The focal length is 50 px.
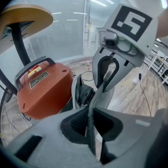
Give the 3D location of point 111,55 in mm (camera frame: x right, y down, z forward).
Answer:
(62, -67, 94)

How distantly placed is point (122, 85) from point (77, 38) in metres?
1.253

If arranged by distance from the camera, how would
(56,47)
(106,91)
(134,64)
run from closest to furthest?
(134,64) → (106,91) → (56,47)

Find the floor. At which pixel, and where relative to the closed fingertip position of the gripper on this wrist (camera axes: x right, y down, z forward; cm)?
(132, 95), offset (67.2, 12.4, 39.1)

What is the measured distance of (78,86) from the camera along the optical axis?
0.429 ft

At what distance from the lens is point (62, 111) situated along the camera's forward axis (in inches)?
4.69

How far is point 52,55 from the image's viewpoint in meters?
0.895

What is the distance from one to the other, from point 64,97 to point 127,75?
117.5 centimetres

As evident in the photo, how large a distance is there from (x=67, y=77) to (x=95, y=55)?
9.1cm

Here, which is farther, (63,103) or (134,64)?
(63,103)

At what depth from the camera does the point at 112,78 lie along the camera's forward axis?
0.350 ft

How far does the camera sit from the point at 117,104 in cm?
46.0

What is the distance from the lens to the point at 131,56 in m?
0.064

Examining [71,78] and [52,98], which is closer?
[52,98]

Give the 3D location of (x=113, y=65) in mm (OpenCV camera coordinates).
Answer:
(692, -449, 995)

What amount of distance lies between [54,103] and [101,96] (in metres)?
0.118

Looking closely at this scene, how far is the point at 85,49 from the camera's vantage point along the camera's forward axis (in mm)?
1087

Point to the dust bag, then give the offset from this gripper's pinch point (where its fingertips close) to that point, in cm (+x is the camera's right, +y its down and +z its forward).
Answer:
(102, 96), offset (3.4, -1.2, 2.7)

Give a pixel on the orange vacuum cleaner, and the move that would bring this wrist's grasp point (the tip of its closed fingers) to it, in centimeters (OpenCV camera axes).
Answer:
(44, 90), offset (-9.7, -3.8, -2.8)

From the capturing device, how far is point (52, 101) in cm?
9.2
